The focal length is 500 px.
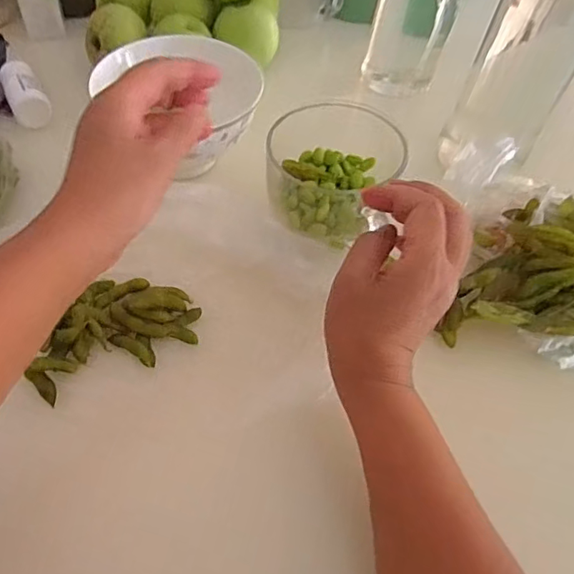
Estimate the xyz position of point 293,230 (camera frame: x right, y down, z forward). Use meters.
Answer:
(0.002, -0.042, 0.422)

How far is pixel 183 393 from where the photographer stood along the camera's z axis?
0.35 meters

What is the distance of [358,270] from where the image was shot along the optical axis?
0.30 metres

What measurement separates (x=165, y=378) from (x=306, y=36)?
533mm

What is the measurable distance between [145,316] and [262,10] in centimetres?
40.3

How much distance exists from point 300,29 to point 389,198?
1.564 feet

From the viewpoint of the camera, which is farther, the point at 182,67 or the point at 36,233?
the point at 182,67

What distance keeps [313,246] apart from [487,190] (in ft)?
0.53

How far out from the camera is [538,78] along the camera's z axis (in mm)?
471

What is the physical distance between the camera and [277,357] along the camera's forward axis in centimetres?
36.7

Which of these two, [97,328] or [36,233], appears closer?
[36,233]

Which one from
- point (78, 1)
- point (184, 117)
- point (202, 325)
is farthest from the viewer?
point (78, 1)

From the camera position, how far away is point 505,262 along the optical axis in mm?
410

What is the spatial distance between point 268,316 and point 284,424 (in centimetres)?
8.5

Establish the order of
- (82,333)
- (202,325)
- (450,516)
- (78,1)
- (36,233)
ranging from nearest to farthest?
(36,233) < (450,516) < (82,333) < (202,325) < (78,1)

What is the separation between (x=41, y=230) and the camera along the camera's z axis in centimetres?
22.4

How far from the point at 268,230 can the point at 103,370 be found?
0.17m

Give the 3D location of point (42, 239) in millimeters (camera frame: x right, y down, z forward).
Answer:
(-115, -22, 223)

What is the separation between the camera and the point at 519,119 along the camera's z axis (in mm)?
494

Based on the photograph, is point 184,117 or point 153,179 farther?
point 184,117

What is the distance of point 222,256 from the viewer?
0.41 metres

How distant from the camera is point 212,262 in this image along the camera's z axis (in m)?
0.41

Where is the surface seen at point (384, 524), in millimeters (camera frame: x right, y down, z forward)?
(51, 130, 269)
